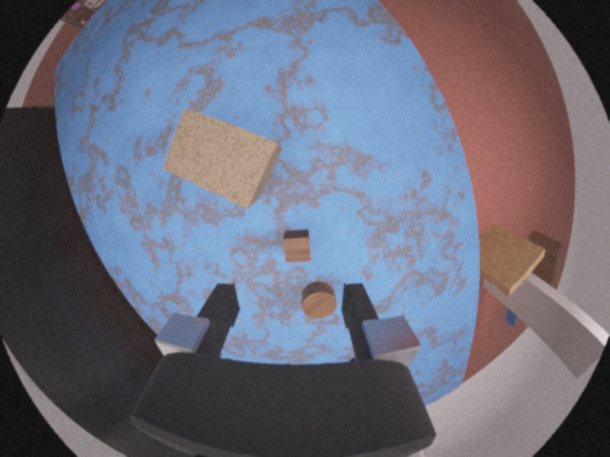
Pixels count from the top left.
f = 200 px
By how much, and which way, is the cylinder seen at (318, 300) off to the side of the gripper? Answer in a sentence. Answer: To line the gripper up with the cylinder seen at (318, 300), it needs to move 2.8 cm right.
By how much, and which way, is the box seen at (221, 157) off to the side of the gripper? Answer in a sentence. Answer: To line the gripper up with the box seen at (221, 157), it needs to move 5.8 cm left.
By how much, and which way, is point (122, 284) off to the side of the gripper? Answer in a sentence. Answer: To line the gripper up with point (122, 284), it needs to move 32.6 cm left.
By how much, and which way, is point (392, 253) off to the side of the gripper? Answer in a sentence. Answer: To line the gripper up with point (392, 253), it needs to move 12.5 cm right.
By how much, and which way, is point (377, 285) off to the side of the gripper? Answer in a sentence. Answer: To line the gripper up with point (377, 285), it needs to move 11.2 cm right.
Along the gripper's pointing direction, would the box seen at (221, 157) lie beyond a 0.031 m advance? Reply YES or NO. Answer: YES
